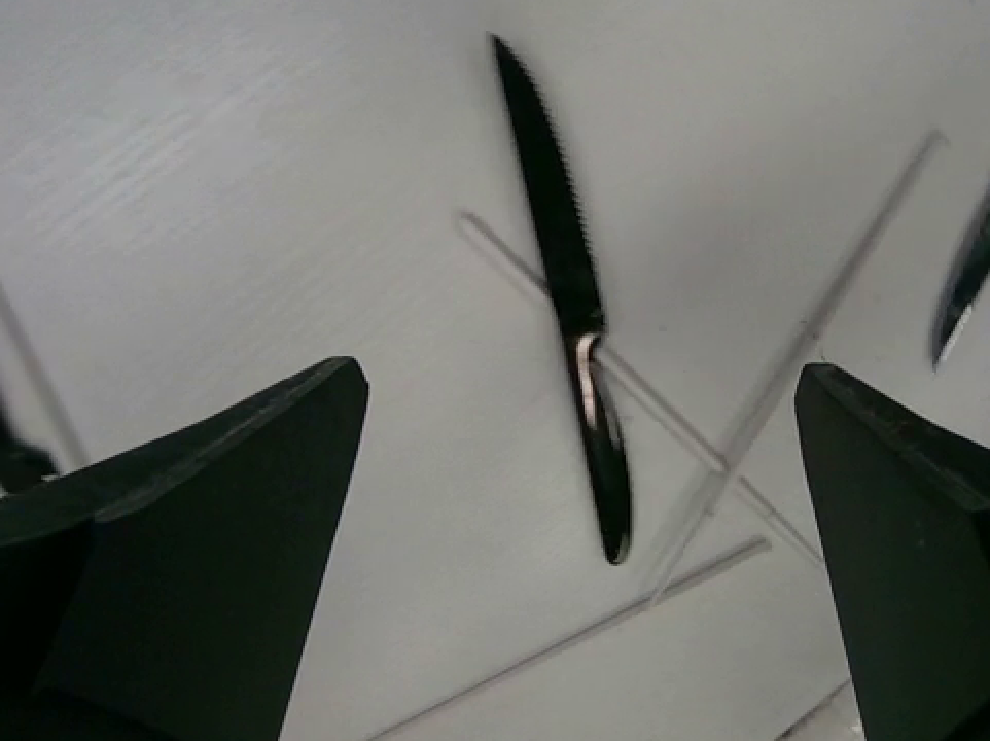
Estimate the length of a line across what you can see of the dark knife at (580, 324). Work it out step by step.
Real size: about 19.7 cm
Edge pixels: (523, 65), (629, 545)
Apparent size = sqrt((629 - 523)^2 + (545 - 65)^2) = 492 px
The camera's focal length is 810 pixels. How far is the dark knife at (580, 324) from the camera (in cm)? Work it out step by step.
Distance = focal length * real size / apparent size = 810 * 19.7 / 492 = 32.4 cm
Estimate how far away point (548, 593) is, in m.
0.340
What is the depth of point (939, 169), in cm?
33.6
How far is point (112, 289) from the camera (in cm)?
28.8
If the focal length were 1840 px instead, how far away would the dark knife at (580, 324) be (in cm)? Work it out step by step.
Distance = focal length * real size / apparent size = 1840 * 19.7 / 492 = 73.7 cm
